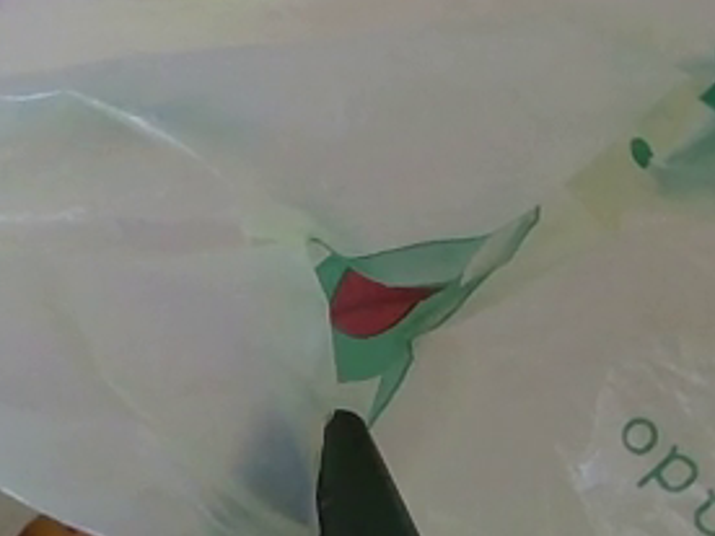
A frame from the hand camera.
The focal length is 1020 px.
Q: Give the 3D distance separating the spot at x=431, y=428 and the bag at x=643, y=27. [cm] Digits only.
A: 10.6
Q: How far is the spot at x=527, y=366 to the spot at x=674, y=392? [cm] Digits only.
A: 3.3
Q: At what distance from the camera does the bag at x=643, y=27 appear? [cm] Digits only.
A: 21.2
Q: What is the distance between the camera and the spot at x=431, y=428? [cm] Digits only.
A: 25.3
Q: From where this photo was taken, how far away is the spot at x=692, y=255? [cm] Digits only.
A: 21.1
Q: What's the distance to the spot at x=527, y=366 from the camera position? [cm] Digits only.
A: 24.0
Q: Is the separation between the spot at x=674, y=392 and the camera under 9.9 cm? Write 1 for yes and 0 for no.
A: 0
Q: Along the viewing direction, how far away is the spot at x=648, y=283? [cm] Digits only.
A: 21.8
